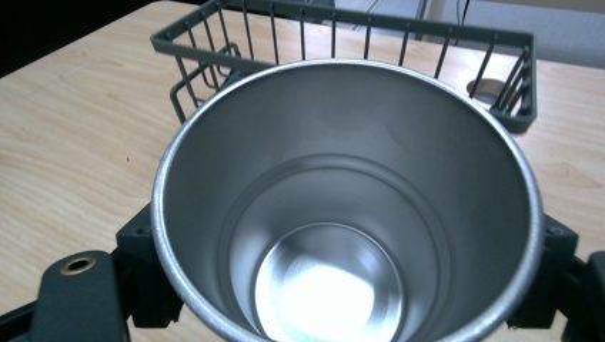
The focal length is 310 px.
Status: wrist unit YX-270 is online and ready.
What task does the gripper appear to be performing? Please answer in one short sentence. The gripper appears to be holding or grasping a round, open-topped container above a table.
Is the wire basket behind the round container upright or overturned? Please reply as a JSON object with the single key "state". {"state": "upright"}
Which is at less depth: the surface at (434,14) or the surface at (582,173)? The surface at (582,173)
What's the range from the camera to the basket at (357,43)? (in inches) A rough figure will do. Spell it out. Sixteen inches
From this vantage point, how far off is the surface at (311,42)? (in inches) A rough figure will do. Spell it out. Sixteen inches
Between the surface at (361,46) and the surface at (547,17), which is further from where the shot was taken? The surface at (547,17)
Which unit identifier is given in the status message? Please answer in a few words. YX-270
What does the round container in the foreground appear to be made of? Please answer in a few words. Metal, possibly stainless steel
